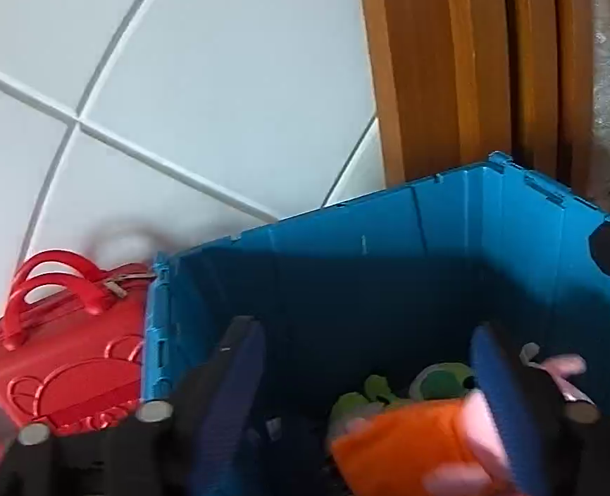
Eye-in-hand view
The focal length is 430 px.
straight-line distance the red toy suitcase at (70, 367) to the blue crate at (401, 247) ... 42.3cm
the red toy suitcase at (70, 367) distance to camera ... 45.9cm
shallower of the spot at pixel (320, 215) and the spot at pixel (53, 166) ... the spot at pixel (320, 215)
